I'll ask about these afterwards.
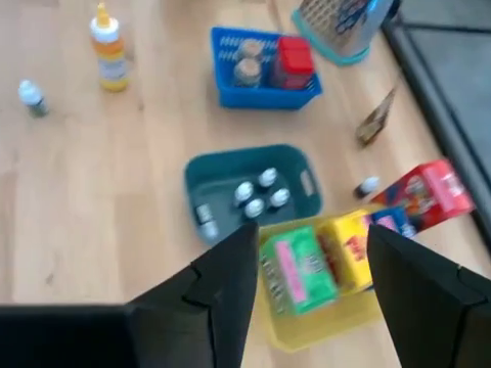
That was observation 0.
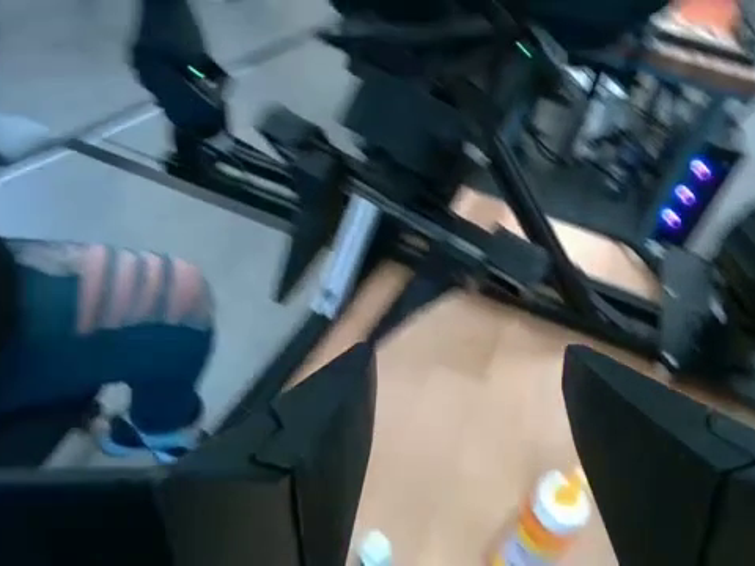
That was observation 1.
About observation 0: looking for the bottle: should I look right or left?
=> left
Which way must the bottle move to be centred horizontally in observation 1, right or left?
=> left
